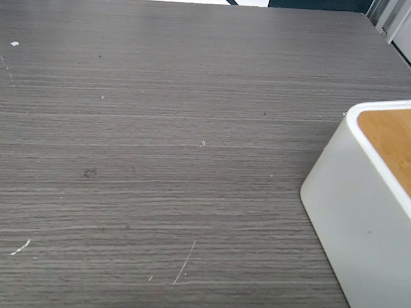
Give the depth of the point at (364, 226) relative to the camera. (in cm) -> Depth: 15.3 centimeters.
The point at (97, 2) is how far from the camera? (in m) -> Approximately 0.371 meters.
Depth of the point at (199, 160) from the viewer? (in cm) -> It's 21.7 centimeters away.
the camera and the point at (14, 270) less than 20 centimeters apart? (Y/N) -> Y.
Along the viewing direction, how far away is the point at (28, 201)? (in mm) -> It's 171 millimeters away.
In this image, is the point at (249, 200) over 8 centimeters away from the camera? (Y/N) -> Y.
